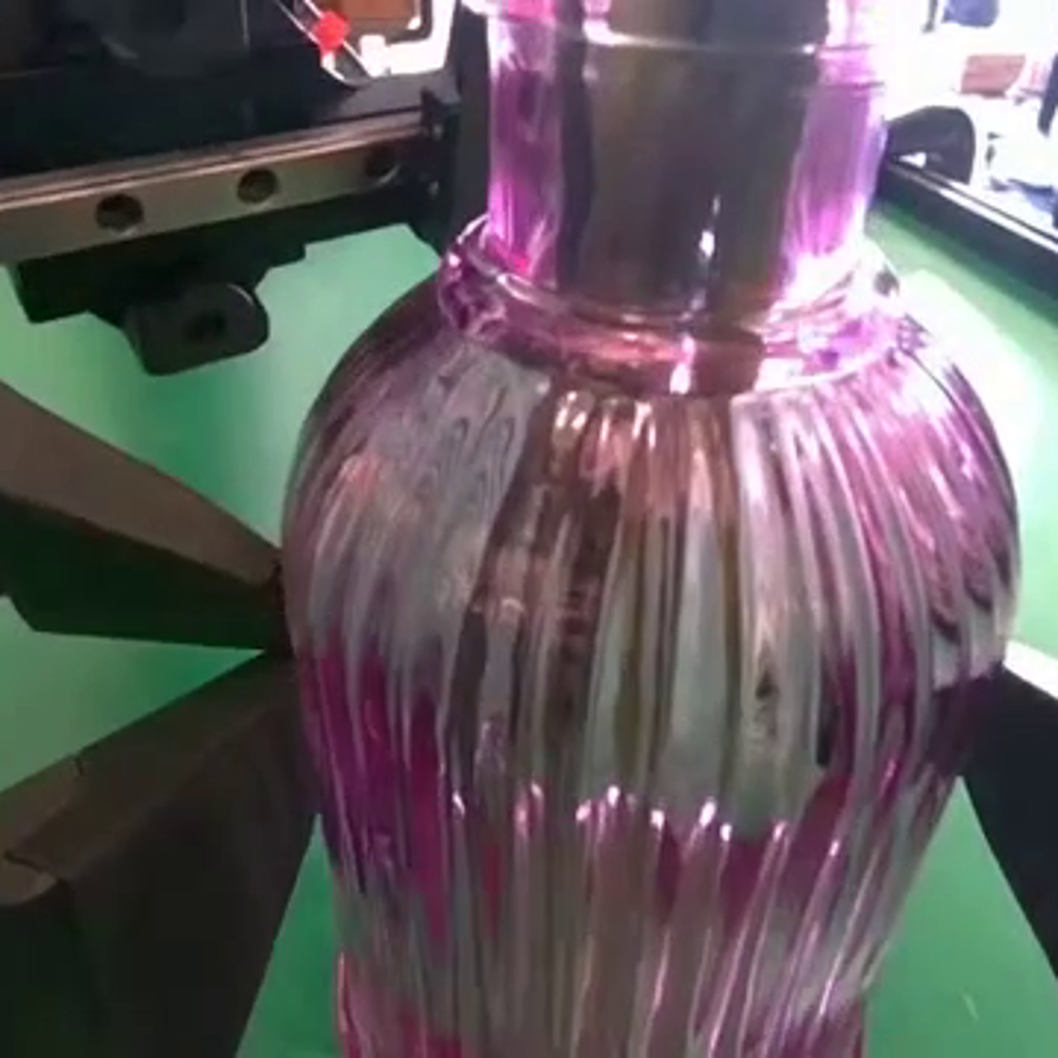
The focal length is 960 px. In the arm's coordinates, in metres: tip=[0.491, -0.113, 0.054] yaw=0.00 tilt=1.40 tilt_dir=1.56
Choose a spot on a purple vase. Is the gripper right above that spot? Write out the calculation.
Purple vase: at (653, 509)
Going straight down, the gripper lands at: (622, 975)
Gap right in the picture: about -0.007 m (measured parallel to the ground, though from here the point appears right of the landing spot)
Gap up in the picture: about -0.024 m (measured parallel to the ground, though from here the point appears above the landing spot)
Picture right, in the arm's axes = (cos(yaw), sin(yaw)) = (cos(0.00), sin(0.00)) = (1.000, 0.000)
Picture up, in the arm's axes = (-sin(yaw), cos(yaw)) = (0.000, 1.000)
Move = gap right * picture right + gap up * picture up = -0.007 * (1.000, 0.000) + (-0.024) * (0.000, 1.000) = (-0.007, -0.024) m
New position = tip + move = (0.491, -0.113) + (-0.007, -0.024) = (0.484, -0.137) m
Distance to move = sqrt((-0.007)^2 + (-0.024)^2) = 0.025 m
Lined up (within 0.02 m)? 0.025 >= 0.02, so no
